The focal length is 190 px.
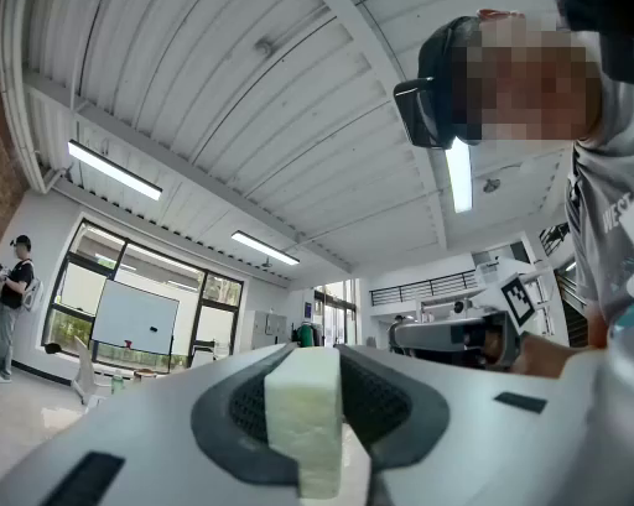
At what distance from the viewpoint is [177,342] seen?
9.536ft

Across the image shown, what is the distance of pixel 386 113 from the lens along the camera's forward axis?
4.354 ft

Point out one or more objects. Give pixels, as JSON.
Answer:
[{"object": "whiteboard", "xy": [134, 323]}, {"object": "food", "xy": [303, 434]}]

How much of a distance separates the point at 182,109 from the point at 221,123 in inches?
15.14

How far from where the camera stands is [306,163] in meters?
1.836

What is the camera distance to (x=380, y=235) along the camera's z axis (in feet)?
10.073

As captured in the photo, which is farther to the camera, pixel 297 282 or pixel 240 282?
pixel 297 282

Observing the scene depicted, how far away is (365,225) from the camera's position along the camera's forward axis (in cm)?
281.9

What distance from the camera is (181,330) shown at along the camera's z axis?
303.0cm

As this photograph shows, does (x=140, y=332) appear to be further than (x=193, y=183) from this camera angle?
Yes

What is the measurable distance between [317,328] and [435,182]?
4500 mm

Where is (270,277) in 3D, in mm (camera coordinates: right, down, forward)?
(-1205, 646, 4743)

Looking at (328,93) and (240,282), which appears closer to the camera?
(328,93)

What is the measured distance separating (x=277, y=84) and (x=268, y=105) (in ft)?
0.649

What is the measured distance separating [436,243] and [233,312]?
4.586 meters

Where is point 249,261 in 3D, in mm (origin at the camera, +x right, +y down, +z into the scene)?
(-1559, 200, 4163)

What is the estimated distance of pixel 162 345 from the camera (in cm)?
221.5

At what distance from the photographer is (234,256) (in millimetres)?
3949
